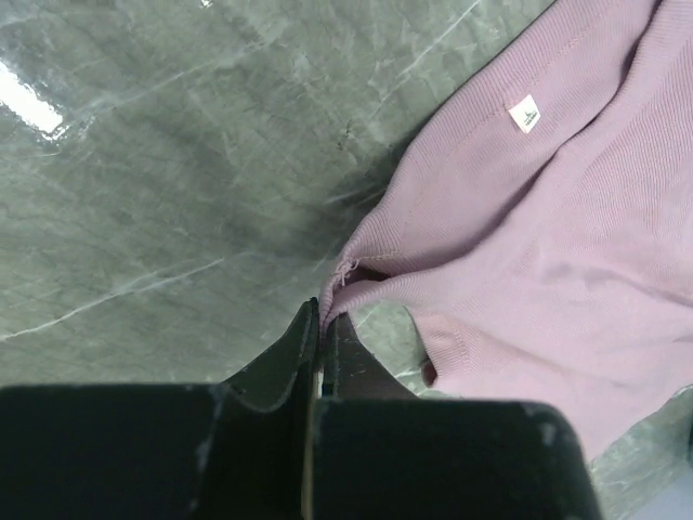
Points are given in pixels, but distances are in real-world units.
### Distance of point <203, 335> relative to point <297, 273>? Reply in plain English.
That's roughly 50 mm.

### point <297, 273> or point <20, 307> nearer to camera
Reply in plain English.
Point <20, 307>.

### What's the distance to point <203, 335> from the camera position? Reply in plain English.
Point <203, 335> sits about 190 mm away.

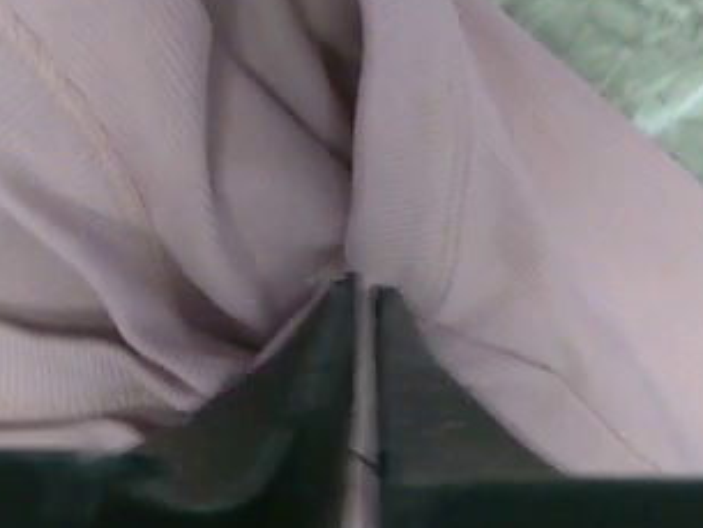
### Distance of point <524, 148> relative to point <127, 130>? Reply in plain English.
That's roughly 87 mm.

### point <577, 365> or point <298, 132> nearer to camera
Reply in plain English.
Point <298, 132>.

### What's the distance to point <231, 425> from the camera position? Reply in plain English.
Point <231, 425> sits about 88 mm away.

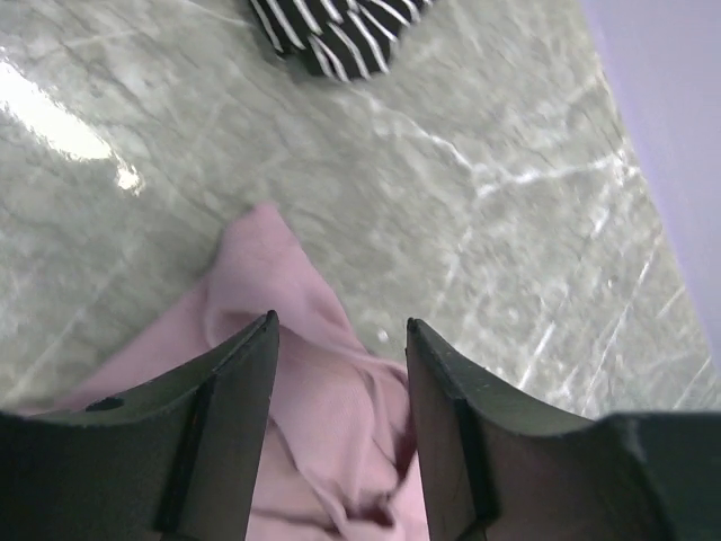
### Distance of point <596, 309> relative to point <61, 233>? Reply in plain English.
That's roughly 401 mm.

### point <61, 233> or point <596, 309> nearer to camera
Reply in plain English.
Point <61, 233>.

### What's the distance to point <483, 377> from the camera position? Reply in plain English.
Point <483, 377> sits about 94 mm away.

